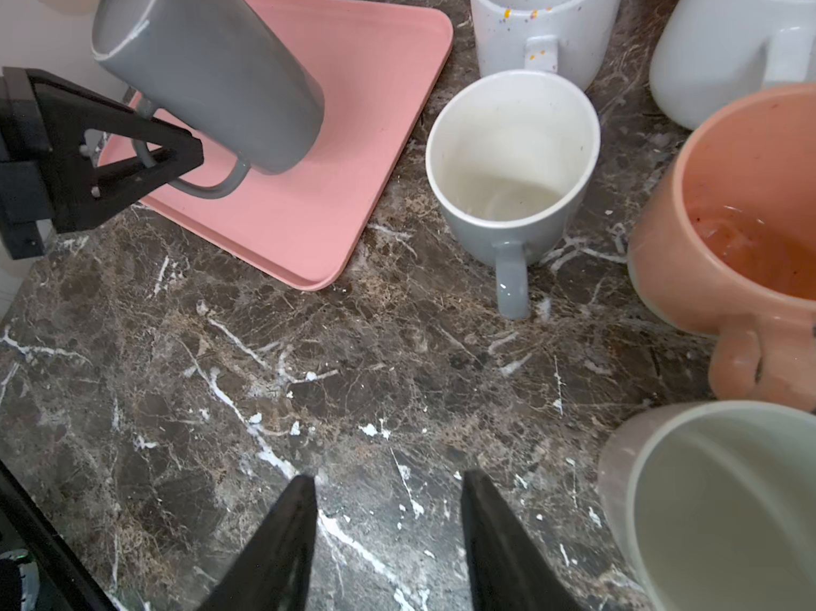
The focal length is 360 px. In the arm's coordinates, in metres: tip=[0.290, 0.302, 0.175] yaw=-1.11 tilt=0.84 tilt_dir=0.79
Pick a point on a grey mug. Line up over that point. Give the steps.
Grey mug: pixel (208, 69)
Going straight down, the gripper lands at: (468, 444)
Error right in the picture ≈ -0.108 m
Error up in the picture ≈ 0.189 m
Picture right, in the arm's axes = (cos(yaw), sin(yaw)) = (cos(-1.11), sin(-1.11)) = (0.445, -0.896)
Picture up, in the arm's axes = (-sin(yaw), cos(yaw)) = (0.896, 0.445)
Move = error right · picture right + error up · picture up = -0.108 · (0.445, -0.896) + 0.189 · (0.896, 0.445) = (0.121, 0.181) m
Goal = tip + move = (0.290, 0.302) + (0.121, 0.181) = (0.411, 0.483) m
Length of the move = √(0.121² + 0.181²) = 0.218 m
Lined up before moving (within 0.02 m)? 0.218 ≥ 0.02, so no
